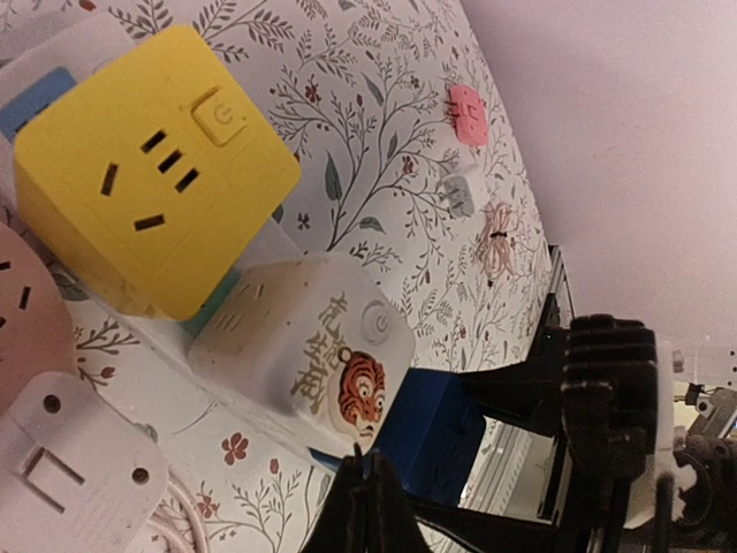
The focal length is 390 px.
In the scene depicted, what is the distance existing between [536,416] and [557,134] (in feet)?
1.663

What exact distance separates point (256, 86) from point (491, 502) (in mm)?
492

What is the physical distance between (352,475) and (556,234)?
692mm

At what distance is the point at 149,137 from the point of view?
3.06 inches

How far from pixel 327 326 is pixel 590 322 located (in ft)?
0.246

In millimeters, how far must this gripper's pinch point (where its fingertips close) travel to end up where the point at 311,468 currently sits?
145

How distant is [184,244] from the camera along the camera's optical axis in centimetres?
8.5

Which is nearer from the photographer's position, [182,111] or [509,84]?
[182,111]

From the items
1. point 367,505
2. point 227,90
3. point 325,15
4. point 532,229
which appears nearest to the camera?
point 367,505

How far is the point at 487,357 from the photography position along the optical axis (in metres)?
0.406

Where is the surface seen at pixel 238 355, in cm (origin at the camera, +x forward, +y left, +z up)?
(11.1, 3.8, -2.5)

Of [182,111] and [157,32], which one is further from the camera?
[157,32]

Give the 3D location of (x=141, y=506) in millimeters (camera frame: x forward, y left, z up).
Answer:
(96, 72, -75)

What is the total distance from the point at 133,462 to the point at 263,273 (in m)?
0.081

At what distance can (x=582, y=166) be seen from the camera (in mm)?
555

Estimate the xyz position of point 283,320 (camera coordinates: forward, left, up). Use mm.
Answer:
(110, 23, -14)

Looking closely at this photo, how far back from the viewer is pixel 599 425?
0.074 meters

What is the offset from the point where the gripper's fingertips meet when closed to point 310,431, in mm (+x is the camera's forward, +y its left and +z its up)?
(19, 17, 3)

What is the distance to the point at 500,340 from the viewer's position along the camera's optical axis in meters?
0.433

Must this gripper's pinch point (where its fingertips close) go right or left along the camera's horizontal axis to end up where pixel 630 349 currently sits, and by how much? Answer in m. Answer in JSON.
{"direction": "right", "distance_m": 0.063}

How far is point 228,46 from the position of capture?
19.0 cm

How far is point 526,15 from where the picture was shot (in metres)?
0.443

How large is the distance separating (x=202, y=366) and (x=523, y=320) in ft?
1.513

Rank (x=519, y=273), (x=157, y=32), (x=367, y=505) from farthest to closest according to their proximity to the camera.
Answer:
(x=519, y=273)
(x=157, y=32)
(x=367, y=505)

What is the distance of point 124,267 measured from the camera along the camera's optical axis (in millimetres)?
74

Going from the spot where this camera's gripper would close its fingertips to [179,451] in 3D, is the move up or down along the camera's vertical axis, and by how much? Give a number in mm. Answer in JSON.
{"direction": "down", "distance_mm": 33}

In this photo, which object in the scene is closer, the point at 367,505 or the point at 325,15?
the point at 367,505
